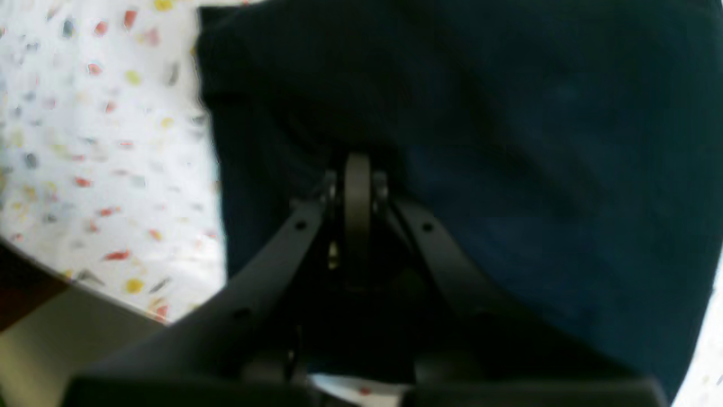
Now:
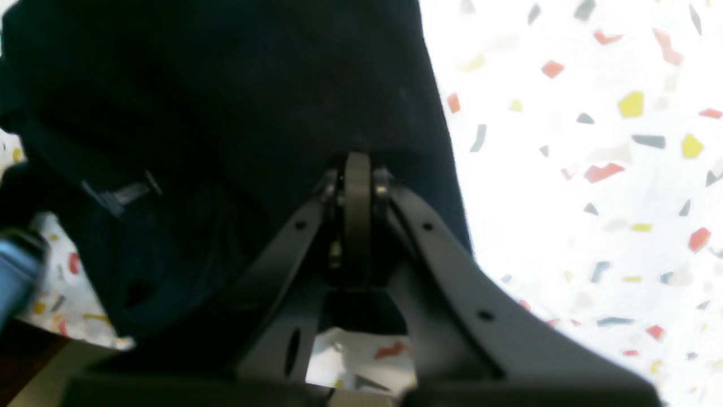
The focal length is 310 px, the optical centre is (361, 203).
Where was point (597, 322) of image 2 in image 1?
out of view
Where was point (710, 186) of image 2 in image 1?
out of view
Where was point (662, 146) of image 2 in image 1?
out of view
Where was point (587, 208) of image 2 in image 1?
out of view
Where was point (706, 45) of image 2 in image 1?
out of view
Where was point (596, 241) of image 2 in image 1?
out of view
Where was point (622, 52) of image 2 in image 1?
out of view
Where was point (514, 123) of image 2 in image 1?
out of view
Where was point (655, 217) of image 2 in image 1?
out of view
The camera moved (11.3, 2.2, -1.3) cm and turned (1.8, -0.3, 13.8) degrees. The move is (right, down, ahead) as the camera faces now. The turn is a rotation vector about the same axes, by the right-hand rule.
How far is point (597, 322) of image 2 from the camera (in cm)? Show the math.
Match in image 1: out of view, so can't triangulate
Depth by eye ~ 17.9 cm
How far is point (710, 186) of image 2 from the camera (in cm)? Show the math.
Match in image 1: out of view, so can't triangulate
Depth by eye ~ 14.7 cm
